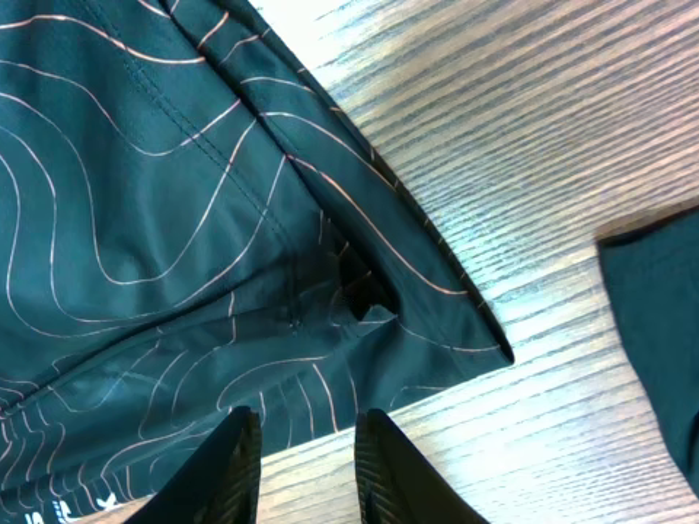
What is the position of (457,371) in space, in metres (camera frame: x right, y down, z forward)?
(0.044, 0.045, 0.197)

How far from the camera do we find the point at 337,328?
0.593 ft

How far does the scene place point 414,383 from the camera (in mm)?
197

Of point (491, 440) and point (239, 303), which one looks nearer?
point (239, 303)

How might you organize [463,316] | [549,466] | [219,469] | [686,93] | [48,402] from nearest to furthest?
[219,469] → [686,93] → [463,316] → [48,402] → [549,466]

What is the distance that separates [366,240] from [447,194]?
33 millimetres

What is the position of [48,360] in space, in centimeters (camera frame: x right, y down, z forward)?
(-13.3, 4.4, 19.7)

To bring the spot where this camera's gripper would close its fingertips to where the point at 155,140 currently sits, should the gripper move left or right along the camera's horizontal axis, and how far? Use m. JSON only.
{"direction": "left", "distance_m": 0.057}

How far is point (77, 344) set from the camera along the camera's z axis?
19.3 centimetres

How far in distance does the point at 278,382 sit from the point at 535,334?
0.107 meters

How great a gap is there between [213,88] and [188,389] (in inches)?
4.99

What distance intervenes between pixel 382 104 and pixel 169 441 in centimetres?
17.7

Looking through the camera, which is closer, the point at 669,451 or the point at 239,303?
the point at 239,303

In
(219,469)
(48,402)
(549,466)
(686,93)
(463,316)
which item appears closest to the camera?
(219,469)

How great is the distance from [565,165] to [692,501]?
190mm

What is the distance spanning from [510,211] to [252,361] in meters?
0.115

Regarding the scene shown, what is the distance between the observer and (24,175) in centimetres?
16.1

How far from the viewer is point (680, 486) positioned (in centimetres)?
23.6

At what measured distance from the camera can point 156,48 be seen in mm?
143

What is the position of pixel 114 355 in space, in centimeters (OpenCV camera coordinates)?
(-10.2, 4.1, 19.6)

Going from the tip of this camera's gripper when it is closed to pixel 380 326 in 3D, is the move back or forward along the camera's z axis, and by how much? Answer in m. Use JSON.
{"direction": "forward", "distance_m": 0.091}

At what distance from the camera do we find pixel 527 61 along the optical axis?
14.8 centimetres

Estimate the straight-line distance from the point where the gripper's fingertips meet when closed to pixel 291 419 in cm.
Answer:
12.8

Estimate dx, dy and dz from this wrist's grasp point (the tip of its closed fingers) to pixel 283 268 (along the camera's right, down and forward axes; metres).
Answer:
(-0.016, -0.032, 0.084)

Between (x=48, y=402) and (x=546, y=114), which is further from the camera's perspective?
(x=48, y=402)

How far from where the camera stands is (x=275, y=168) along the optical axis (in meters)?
0.161

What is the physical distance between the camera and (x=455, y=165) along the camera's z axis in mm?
163
